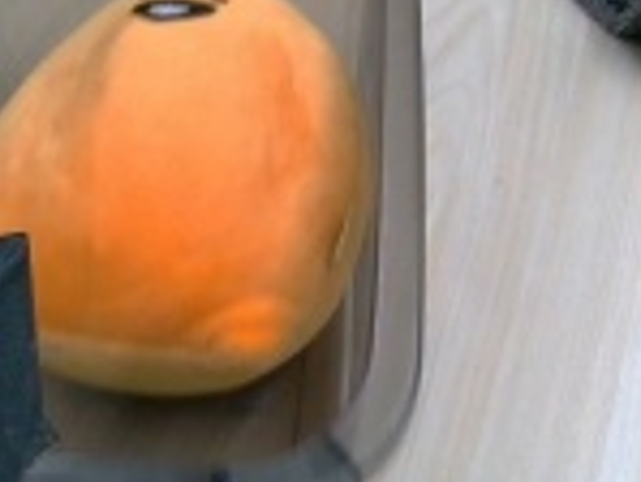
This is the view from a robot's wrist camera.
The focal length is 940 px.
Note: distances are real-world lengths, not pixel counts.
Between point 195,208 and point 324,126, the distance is 2.0 inches.
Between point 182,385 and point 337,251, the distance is 2.4 inches.
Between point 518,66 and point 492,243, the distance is 4.2 inches.
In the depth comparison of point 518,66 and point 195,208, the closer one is point 195,208.
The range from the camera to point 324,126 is 11.0 inches.
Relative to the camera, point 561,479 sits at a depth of 11.9 inches.
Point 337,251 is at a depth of 11.0 inches.
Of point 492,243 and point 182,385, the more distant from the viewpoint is point 492,243.
